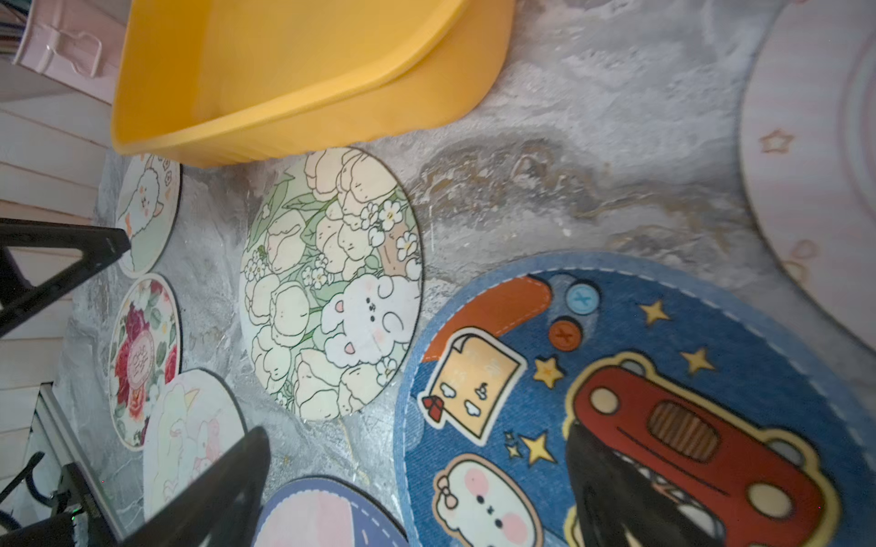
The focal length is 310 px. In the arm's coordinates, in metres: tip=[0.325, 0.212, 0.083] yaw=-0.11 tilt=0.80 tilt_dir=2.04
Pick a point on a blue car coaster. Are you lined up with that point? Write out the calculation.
Blue car coaster: at (663, 401)
Where the gripper would land if lowered vertically: (491, 401)
Gap right in the image ≈ 0.070 m
Gap up in the image ≈ 0.007 m
Image right, in the arm's axes = (cos(yaw), sin(yaw)) = (cos(-0.11), sin(-0.11)) = (0.994, -0.110)
Image up, in the arm's axes = (-sin(yaw), cos(yaw)) = (0.110, 0.994)
Move = gap right × image right + gap up × image up = 0.070 × (0.994, -0.110) + 0.007 × (0.110, 0.994) = (0.070, -0.001) m
New position = tip + move = (0.325, 0.212) + (0.070, -0.001) = (0.395, 0.211) m
Distance to move = √(0.070² + (-0.001)²) = 0.070 m
Lined up (within 0.02 m)? 0.070 ≥ 0.02, so no
